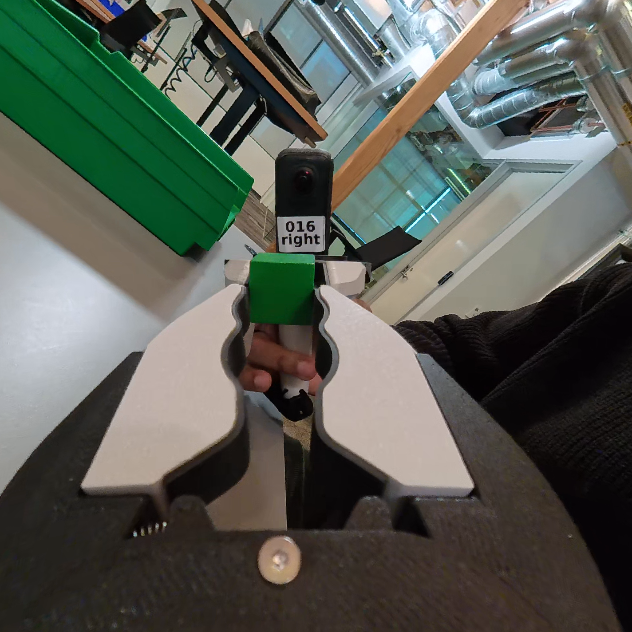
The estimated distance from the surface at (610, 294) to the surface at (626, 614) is 0.24 meters.
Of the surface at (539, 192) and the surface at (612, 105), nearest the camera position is the surface at (612, 105).
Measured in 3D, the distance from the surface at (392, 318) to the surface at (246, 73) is 2.63 meters.
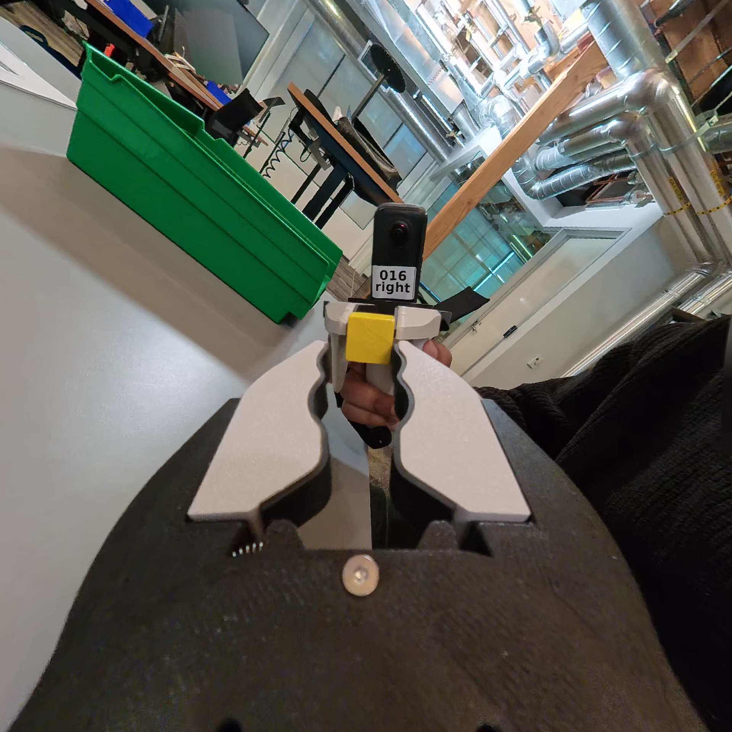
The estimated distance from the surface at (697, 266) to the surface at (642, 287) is 0.35 meters.
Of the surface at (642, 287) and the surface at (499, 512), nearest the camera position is the surface at (499, 512).
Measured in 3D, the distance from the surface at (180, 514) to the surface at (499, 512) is 0.07 meters.
